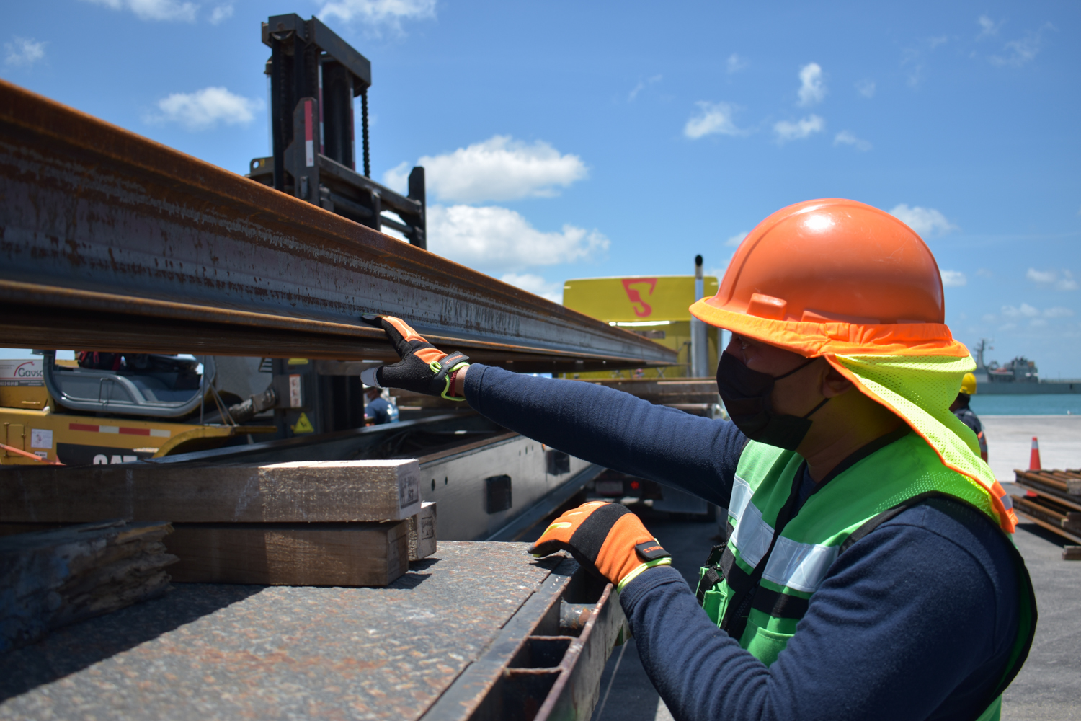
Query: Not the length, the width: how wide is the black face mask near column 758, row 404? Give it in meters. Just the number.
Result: 0.13
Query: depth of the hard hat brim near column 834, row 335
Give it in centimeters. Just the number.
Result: 94
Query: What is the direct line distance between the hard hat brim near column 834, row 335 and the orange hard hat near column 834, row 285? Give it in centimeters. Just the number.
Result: 6
